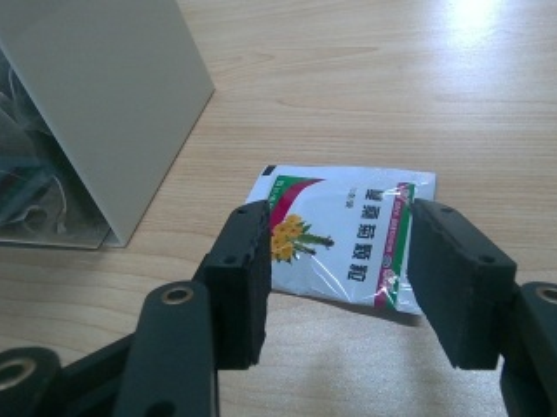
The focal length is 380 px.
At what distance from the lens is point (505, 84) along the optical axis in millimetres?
191

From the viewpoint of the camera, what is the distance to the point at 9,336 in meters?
0.178

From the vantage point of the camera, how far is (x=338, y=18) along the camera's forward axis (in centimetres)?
28.0

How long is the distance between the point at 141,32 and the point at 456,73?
0.555 ft

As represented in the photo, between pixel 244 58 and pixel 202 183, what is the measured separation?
121 millimetres

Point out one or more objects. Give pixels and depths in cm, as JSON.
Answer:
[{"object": "sachet", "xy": [345, 235], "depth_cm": 15.1}]

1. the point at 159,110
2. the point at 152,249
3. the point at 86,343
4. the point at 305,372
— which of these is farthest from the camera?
the point at 159,110

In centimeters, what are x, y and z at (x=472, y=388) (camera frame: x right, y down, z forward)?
(6.3, 5.9, 11.8)

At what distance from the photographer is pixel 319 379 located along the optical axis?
0.435 feet

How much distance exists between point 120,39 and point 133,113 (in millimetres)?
34

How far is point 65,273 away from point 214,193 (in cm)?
8.1

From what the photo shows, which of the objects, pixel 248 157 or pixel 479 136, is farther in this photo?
pixel 248 157

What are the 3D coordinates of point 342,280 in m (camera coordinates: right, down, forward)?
(0.024, 0.028, 0.143)

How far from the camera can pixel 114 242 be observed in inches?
7.54

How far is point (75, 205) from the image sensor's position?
17.5 centimetres

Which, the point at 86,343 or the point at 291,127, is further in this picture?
the point at 291,127

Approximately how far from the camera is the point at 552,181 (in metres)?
0.151

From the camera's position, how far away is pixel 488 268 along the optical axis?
0.206 feet
